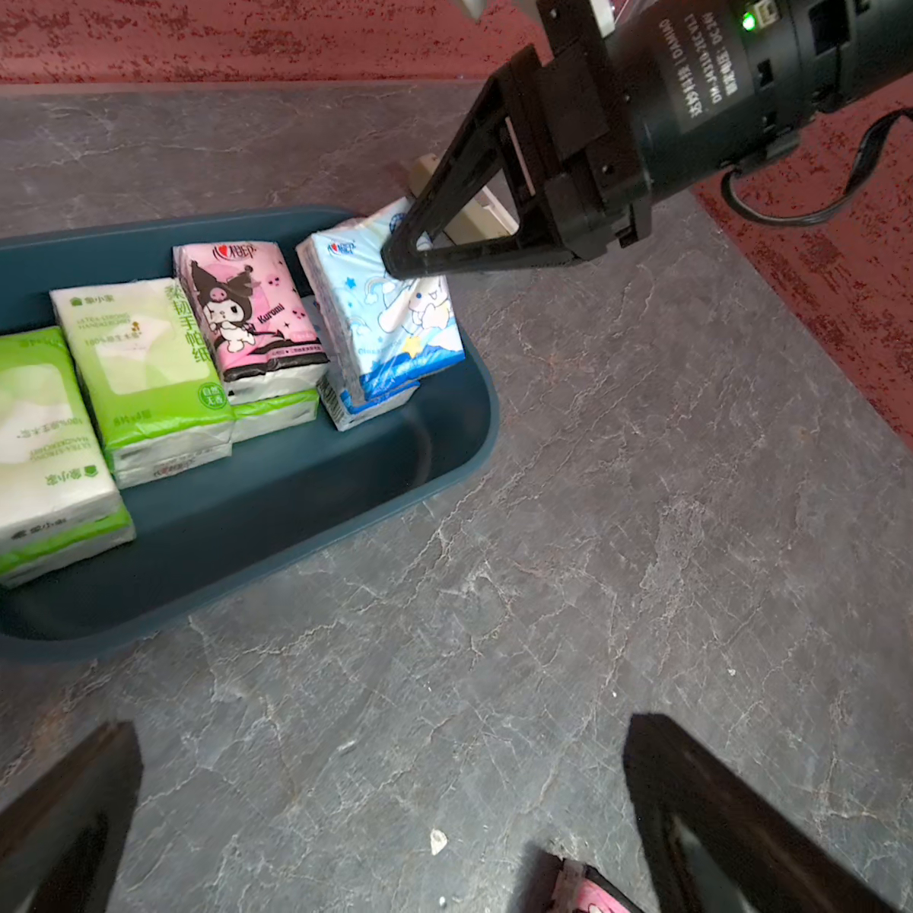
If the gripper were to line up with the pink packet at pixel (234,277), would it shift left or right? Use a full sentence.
Aligning the TCP with the pink packet at pixel (234,277) requires a shift to the left.

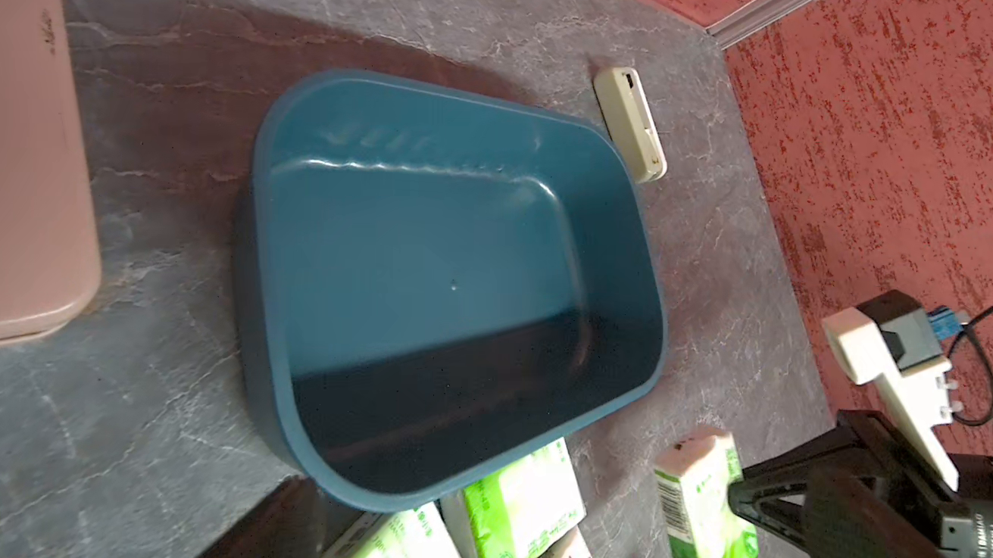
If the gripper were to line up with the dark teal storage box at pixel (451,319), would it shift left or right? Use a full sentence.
Aligning the TCP with the dark teal storage box at pixel (451,319) requires a shift to the left.

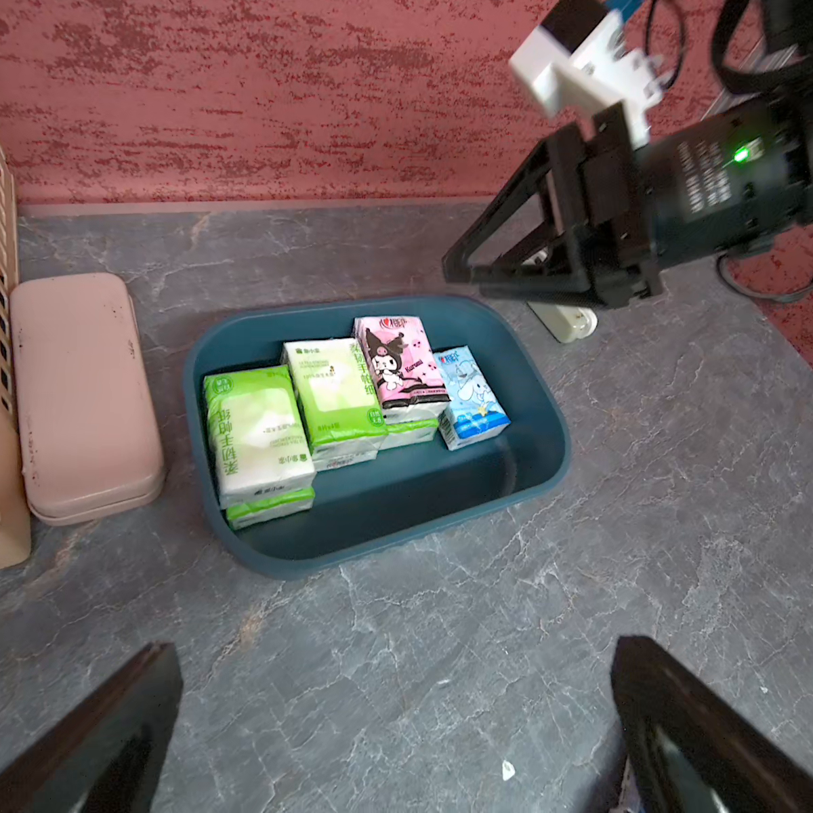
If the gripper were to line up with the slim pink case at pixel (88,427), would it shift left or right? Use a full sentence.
Aligning the TCP with the slim pink case at pixel (88,427) requires a shift to the left.

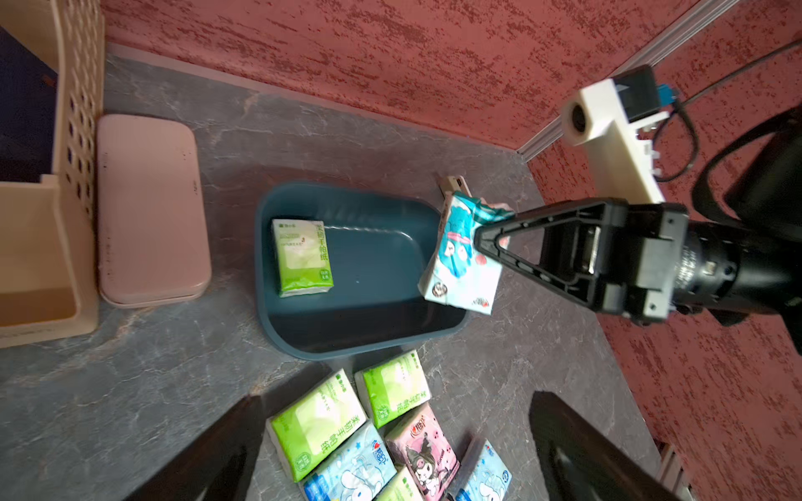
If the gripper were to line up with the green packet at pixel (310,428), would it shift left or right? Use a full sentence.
Aligning the TCP with the green packet at pixel (310,428) requires a shift to the left.

